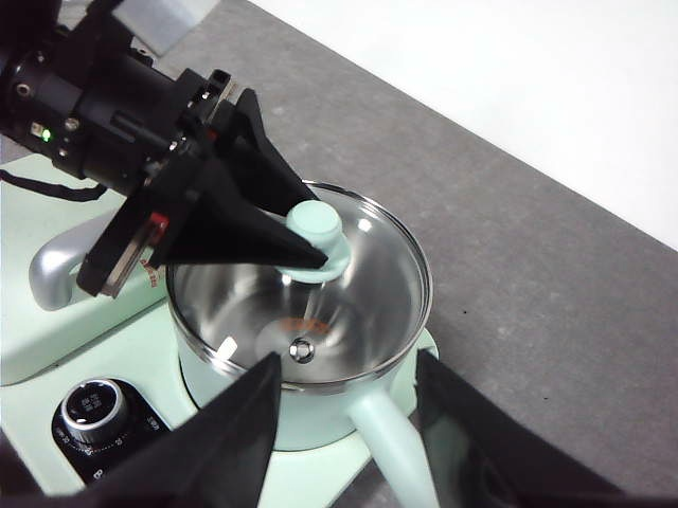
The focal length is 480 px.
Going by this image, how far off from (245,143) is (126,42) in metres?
0.072

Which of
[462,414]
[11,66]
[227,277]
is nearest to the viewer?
[462,414]

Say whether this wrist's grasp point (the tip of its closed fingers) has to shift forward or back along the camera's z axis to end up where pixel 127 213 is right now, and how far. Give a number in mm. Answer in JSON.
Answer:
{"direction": "forward", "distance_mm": 74}

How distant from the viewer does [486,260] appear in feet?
1.741

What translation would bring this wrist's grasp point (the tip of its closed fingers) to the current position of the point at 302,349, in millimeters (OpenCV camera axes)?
(-24, 20, 122)

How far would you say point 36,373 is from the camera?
0.997ft

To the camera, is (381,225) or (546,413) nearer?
(381,225)

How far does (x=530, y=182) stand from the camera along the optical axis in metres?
0.647

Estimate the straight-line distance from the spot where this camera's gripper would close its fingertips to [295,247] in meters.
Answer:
0.122

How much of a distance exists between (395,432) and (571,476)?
197mm

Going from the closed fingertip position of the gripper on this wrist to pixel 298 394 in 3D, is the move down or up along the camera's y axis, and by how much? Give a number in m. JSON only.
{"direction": "down", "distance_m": 0.042}

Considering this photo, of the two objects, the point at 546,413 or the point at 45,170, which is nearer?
the point at 45,170

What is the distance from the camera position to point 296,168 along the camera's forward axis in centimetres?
58.2

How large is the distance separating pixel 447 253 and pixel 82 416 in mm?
377

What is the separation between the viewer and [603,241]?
0.586m

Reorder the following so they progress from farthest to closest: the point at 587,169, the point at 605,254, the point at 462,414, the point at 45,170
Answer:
1. the point at 587,169
2. the point at 605,254
3. the point at 45,170
4. the point at 462,414

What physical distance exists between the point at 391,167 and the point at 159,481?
1.876ft

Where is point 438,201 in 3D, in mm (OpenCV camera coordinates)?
(111, -63, 587)

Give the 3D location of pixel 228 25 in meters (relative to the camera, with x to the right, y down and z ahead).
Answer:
(-0.199, -0.379, 0.803)

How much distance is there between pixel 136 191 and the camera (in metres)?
0.207

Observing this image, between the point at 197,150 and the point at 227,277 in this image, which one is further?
the point at 227,277

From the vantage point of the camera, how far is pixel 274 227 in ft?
0.760

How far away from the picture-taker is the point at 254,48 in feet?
2.515

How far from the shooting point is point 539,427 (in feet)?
1.327

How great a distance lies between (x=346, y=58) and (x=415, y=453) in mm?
699

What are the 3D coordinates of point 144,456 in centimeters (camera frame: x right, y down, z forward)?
(-3.2, 3.2, 7.6)

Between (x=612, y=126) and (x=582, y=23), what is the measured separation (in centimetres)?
12.6
